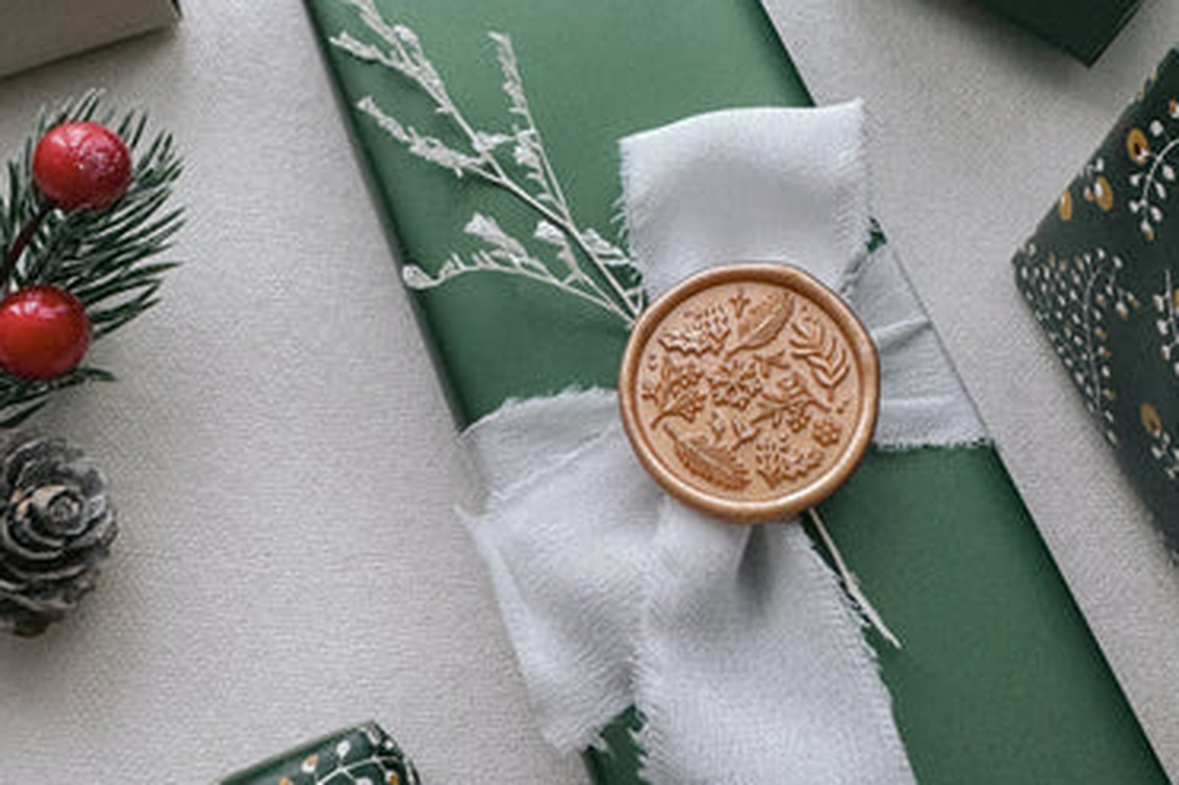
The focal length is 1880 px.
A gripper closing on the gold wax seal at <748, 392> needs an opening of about 2.9 centimeters.
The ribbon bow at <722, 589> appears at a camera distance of 21.1 centimeters.
